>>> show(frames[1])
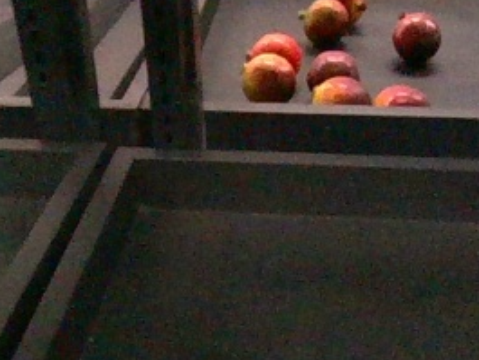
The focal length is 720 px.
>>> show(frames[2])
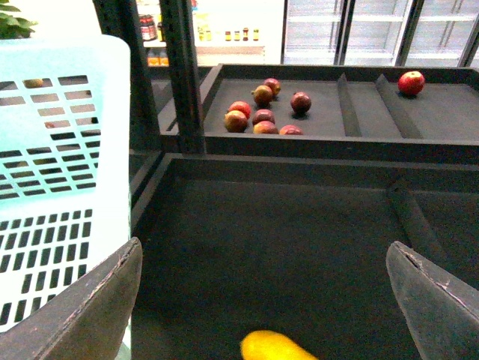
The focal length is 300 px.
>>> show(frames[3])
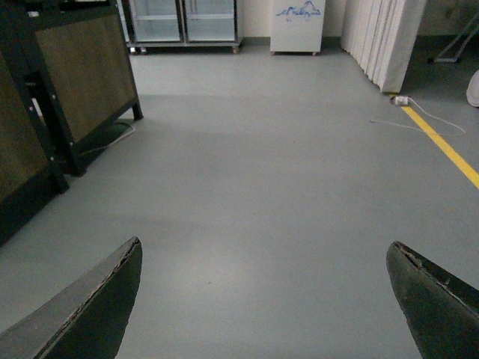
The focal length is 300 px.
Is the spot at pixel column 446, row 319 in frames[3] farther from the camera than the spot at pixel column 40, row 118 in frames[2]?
No

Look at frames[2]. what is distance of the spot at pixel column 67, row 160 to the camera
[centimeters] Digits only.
35.4

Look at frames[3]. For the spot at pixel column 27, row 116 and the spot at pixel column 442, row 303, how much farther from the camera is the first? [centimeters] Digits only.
95.5

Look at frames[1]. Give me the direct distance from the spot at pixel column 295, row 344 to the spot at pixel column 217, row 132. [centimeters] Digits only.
34.3

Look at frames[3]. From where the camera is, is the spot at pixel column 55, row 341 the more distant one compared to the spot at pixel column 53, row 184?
No

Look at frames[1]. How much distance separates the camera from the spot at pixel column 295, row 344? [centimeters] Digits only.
67.3

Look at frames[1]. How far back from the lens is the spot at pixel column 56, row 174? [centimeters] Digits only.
86.7

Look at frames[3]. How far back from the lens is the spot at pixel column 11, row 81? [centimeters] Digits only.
96.1

